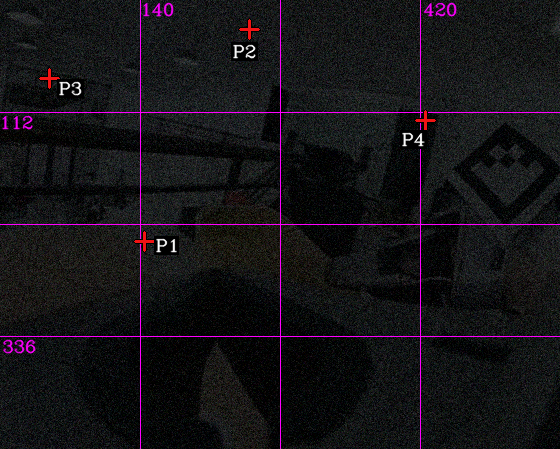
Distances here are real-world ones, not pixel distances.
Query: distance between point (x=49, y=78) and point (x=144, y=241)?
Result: Best guess: 21.6 feet.
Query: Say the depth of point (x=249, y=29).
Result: Approximately 12.5 feet.
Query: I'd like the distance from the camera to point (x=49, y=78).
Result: 11.0 feet.
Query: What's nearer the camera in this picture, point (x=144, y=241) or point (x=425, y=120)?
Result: Point (x=144, y=241) is closer to the camera.
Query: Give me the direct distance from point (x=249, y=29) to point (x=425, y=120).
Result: It's about 13.6 feet.
